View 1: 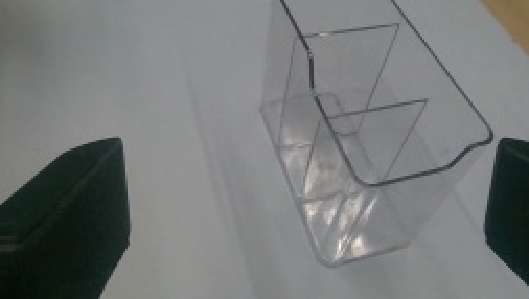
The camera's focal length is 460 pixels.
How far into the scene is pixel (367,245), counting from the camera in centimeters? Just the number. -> 24.4
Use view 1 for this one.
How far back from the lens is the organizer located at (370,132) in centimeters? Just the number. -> 24.4
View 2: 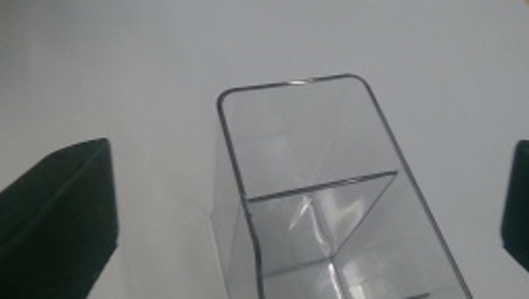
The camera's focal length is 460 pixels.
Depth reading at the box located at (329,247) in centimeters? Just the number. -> 25.0
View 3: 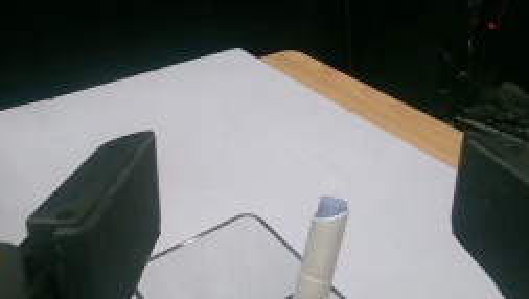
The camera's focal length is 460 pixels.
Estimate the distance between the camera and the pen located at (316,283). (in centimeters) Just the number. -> 17.2
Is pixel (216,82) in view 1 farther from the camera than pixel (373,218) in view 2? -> Yes
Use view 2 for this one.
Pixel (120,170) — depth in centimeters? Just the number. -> 25.8
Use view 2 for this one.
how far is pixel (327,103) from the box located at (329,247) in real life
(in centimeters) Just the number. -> 9.5
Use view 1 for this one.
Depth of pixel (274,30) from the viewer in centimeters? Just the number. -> 25.6
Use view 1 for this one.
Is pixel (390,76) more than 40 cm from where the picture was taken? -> No
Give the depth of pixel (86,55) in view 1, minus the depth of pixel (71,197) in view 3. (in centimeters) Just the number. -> 26.4
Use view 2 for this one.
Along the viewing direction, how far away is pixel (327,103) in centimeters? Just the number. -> 18.8
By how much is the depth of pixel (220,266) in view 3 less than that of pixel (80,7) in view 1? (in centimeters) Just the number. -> 16.5
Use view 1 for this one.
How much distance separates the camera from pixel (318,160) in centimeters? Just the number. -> 23.1
